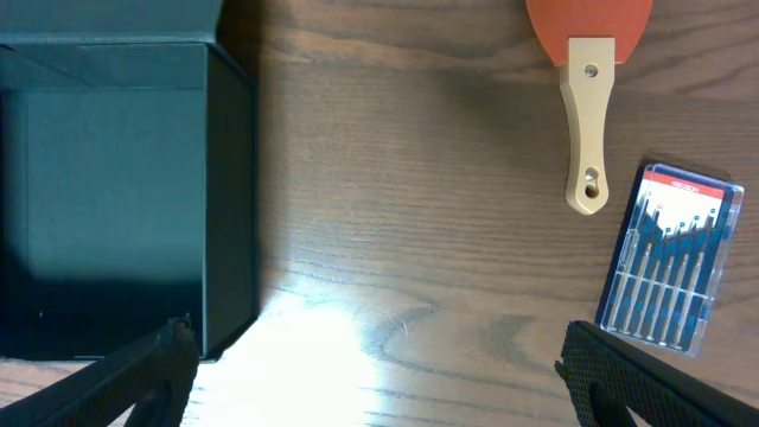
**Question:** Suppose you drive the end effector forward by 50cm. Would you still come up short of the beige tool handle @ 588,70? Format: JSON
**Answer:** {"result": false}

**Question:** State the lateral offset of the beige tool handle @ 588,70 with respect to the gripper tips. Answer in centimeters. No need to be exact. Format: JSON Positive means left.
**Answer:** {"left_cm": -15}

